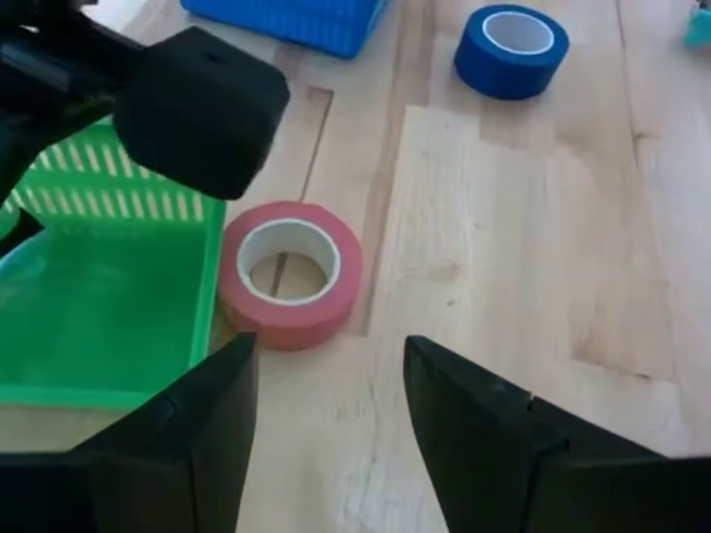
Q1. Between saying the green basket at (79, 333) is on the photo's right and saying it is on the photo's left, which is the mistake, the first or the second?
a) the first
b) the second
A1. a)

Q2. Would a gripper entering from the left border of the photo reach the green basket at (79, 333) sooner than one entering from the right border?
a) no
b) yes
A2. b)

